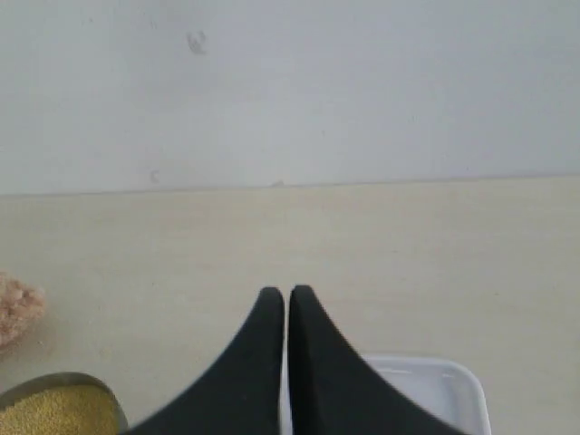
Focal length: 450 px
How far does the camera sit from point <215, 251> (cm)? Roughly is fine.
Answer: 61cm
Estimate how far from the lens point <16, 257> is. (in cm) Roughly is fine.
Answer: 67cm
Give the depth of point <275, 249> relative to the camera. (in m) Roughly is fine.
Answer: 0.60m
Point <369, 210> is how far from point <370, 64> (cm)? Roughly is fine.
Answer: 20cm
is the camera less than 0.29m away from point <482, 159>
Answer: no
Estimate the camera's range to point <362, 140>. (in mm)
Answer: 663mm
